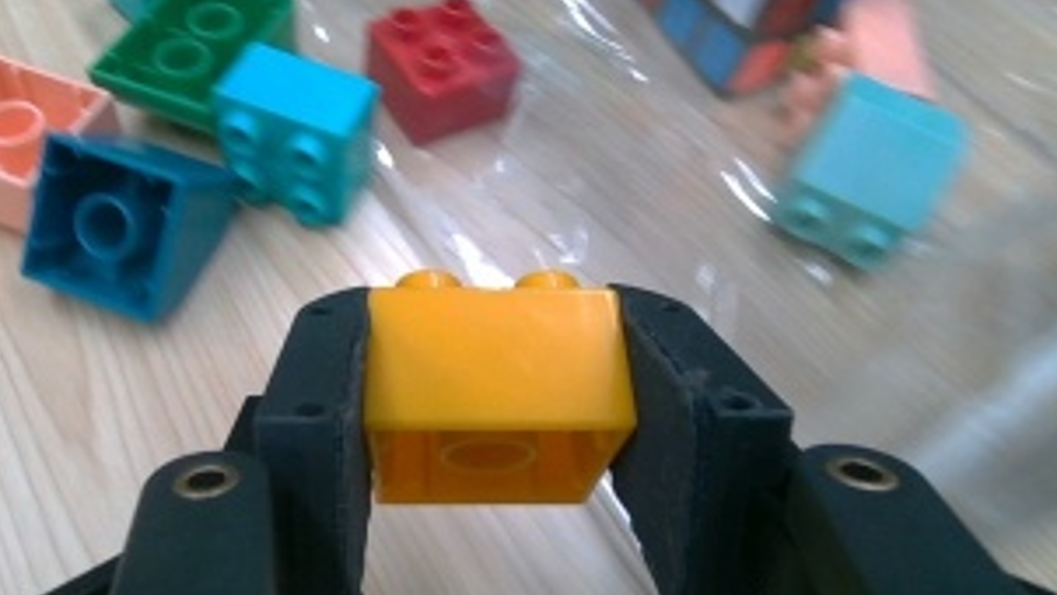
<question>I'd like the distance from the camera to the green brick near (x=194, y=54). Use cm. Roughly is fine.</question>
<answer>approx. 19 cm</answer>
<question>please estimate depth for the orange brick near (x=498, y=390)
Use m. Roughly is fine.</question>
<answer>approx. 0.09 m</answer>
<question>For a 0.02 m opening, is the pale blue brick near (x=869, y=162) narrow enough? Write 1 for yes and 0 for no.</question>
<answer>0</answer>
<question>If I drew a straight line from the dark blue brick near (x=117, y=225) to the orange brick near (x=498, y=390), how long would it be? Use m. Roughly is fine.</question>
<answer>approx. 0.11 m</answer>
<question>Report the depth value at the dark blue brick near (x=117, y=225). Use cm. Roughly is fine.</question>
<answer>approx. 17 cm</answer>
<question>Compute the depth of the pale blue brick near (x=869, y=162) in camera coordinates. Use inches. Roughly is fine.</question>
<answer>approx. 7 in</answer>
